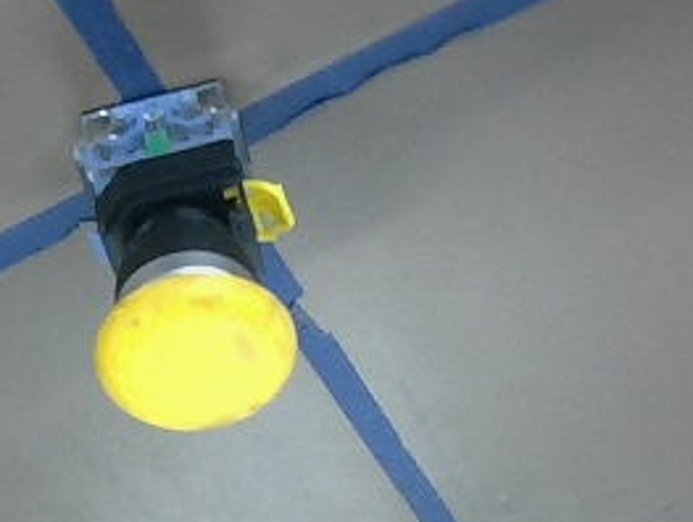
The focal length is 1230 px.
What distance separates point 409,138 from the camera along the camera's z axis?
303mm

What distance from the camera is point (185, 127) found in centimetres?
26.7

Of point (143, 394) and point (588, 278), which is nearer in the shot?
point (143, 394)

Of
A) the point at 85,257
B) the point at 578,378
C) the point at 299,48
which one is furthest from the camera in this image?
the point at 578,378

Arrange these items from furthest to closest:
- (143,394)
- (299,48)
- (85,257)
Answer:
(85,257) > (299,48) > (143,394)

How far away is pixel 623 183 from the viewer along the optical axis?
32.4 cm

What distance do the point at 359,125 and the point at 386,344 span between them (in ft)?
0.240

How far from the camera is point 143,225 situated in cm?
25.0

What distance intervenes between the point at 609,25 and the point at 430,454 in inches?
5.76

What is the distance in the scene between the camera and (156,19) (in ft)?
0.886

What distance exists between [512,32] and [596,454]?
158 millimetres

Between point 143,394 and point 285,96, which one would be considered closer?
point 143,394

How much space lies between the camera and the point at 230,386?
235 millimetres

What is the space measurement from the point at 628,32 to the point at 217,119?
100 millimetres

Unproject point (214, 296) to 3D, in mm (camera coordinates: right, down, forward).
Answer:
(-24, 7, 224)

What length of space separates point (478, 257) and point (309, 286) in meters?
0.045

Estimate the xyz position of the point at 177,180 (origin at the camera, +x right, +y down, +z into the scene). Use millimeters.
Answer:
(-35, -16, 253)

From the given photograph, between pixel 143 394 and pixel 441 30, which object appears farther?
pixel 441 30

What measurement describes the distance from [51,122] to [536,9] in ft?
0.372

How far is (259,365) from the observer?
9.15 inches

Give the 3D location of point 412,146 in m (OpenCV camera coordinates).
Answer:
(0.016, -0.028, 0.305)

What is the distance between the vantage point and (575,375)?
36.8 centimetres

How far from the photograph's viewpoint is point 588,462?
0.395 m
